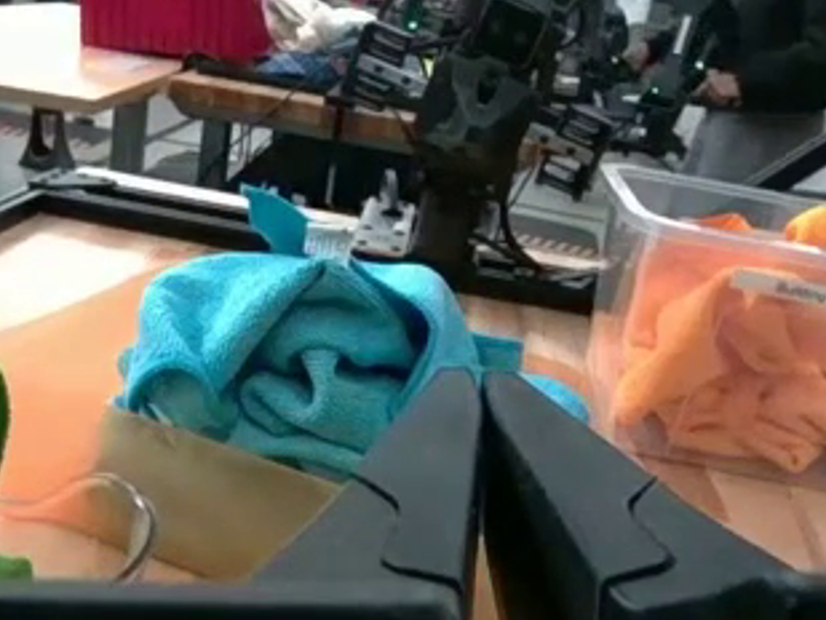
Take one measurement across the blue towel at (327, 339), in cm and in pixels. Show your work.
True span ≈ 8.5 cm
Endpoints: (270, 459), (362, 266)
Span in the image = √((362 − 270)² + (459 − 266)²) = 214 px
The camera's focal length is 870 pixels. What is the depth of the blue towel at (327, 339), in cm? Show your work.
Distance from the camera = focal length × true span ÷ span in the image = 870 × 8.5 ÷ 214 = 34.6 cm
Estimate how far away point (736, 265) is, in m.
0.49
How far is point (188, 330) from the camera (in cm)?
35.1
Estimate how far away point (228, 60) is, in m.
2.01
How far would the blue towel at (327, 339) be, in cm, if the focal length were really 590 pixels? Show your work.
Distance from the camera = focal length × true span ÷ span in the image = 590 × 8.5 ÷ 214 = 23.4 cm
